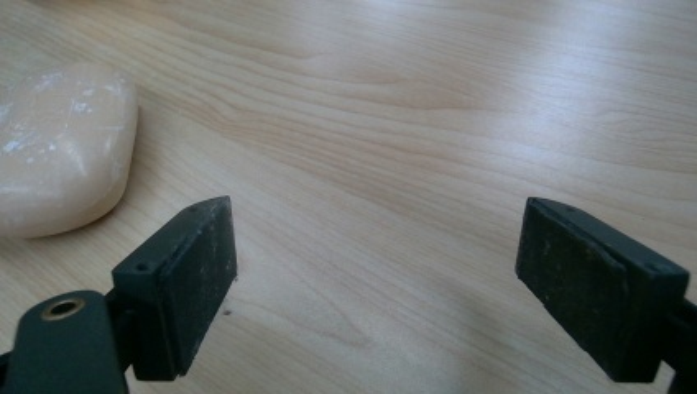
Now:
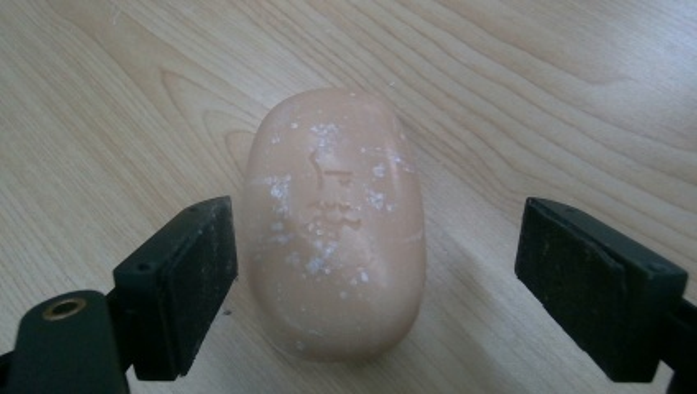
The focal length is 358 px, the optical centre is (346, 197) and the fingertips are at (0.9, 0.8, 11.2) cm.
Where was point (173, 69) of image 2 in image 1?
out of view
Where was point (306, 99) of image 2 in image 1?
[45, 66]
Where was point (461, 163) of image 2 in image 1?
[195, 111]
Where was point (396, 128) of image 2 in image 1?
[118, 76]
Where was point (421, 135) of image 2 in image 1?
[167, 99]
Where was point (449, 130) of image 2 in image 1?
[189, 94]
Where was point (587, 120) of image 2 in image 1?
[296, 77]
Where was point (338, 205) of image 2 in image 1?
[45, 112]
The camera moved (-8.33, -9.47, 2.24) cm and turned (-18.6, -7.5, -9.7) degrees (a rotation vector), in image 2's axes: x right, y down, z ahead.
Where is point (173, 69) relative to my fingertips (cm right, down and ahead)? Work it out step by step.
Match in image 1: out of view, so can't triangulate
Depth ~ 15.8 cm
Right of the camera = (x - centre x) * depth / focal length = (173 - 346) * 15.8 / 358 = -7.6 cm
Down from the camera = (y - centre y) * depth / focal length = (69 - 197) * 15.8 / 358 = -5.6 cm
Offset = (right, down, depth) - fingertips = (-7.6, -5.6, 15.8) - (0.9, 0.8, 11.2) = (-8.5, -6.4, 4.6) cm
Between the fingers? no
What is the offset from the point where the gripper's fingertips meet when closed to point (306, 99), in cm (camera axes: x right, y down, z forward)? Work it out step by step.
Match in image 1: (45, 66)
Lens distortion: small
Without the rotation = (45, 66) rotated by (18.6, 7.5, 9.7) degrees = (103, -121)
Parallax in y = -121 - 99 = -220 px
Pixels from centre = -121 - 197 = -318 px
Depth = (focal length * move down - pixels from centre * move ahead) / parallax = (358 * (-9.47) - (-318) * 2.24) / (-220) = (-3390.26 - (-712.32)) / (-220) = -2677.94 / (-220) = 12.2 cm
Right of the camera = (x - centre x) * depth / focal length = (306 - 346) * 12.2 / 358 = -1.4 cm
Down from the camera = (y - centre y) * depth / focal length = (99 - 197) * 12.2 / 358 = -3.3 cm
Offset = (right, down, depth) - fingertips = (-1.4, -3.3, 12.2) - (0.9, 0.8, 11.2) = (-2.3, -4.1, 1.0) cm
Between the fingers? no
